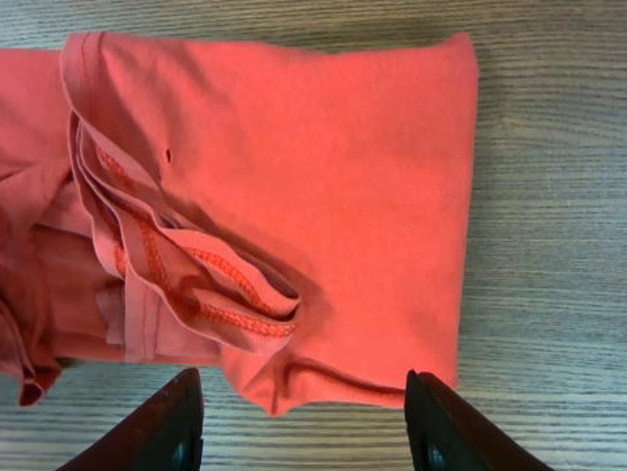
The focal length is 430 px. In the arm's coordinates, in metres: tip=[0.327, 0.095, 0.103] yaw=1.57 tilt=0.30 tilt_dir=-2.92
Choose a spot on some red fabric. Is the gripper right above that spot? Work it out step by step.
Red fabric: at (188, 204)
Going straight down, the gripper lands at: (328, 289)
Gap right in the picture ≈ -0.060 m
Gap up in the picture ≈ 0.035 m
Picture right, in the arm's axes = (cos(yaw), sin(yaw)) = (cos(1.57), sin(1.57)) = (0.001, 1.000)
Picture up, in the arm's axes = (-sin(yaw), cos(yaw)) = (-1.000, 0.001)
Move = gap right × picture right + gap up × picture up = -0.060 × (0.001, 1.000) + 0.035 × (-1.000, 0.001) = (-0.035, -0.060) m
Target = tip + move = (0.327, 0.095) + (-0.035, -0.060) = (0.292, 0.035) m
Distance to move = √((-0.035)² + (-0.060)²) = 0.069 m
Lined up (within 0.02 m)? 0.069 ≥ 0.02, so no
